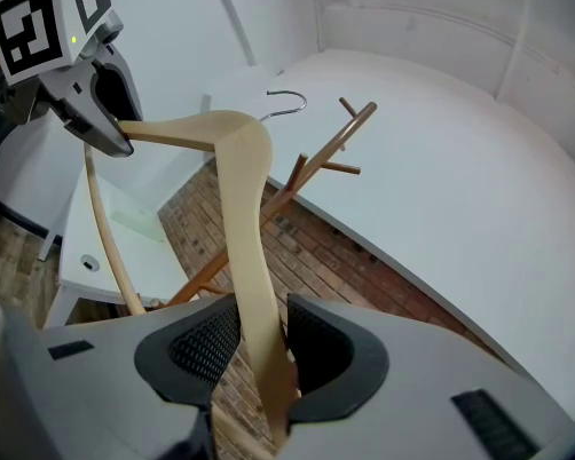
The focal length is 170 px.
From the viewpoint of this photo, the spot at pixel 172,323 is 65 millimetres away.
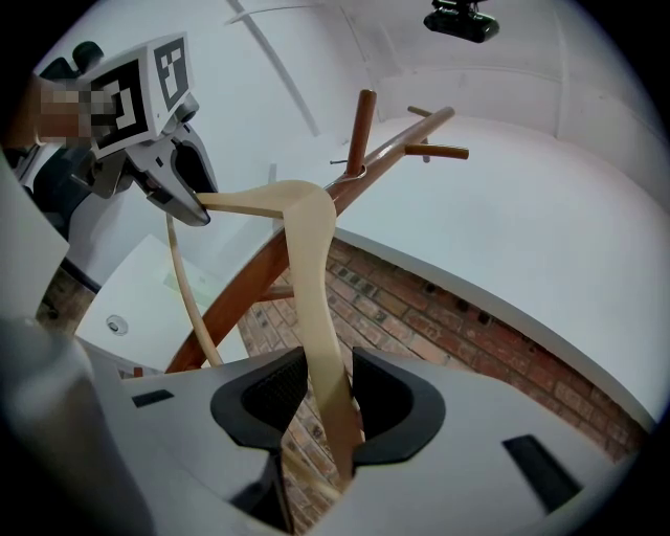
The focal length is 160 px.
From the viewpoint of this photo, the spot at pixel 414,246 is 421 millimetres away.
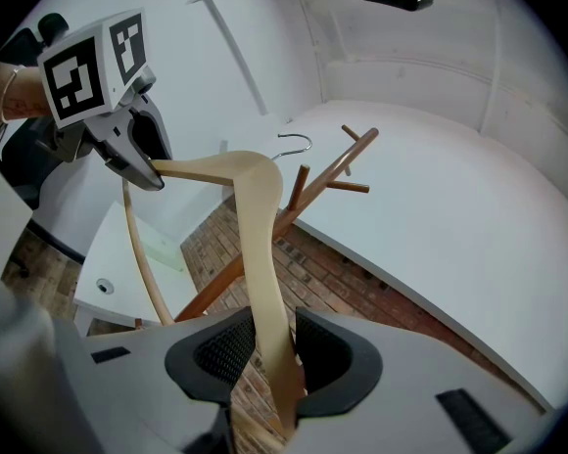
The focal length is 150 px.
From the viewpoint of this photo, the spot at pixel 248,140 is 1176 millimetres away.
